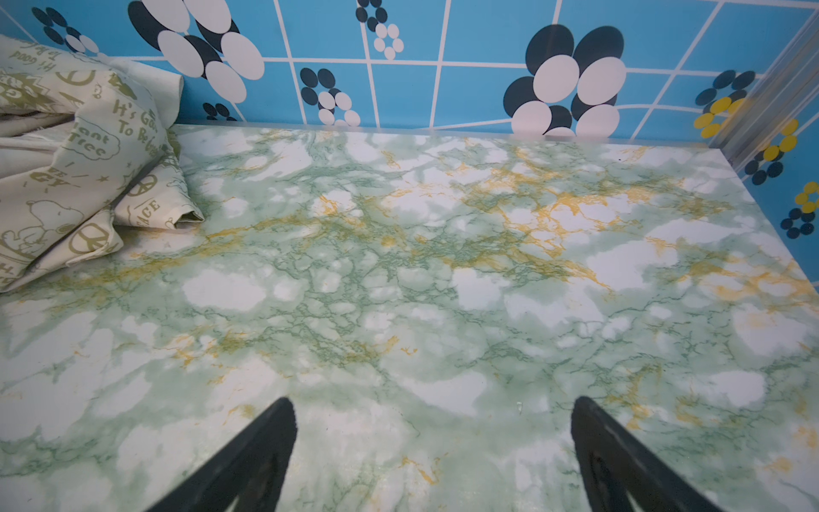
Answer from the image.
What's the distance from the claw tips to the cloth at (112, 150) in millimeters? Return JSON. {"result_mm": 385}
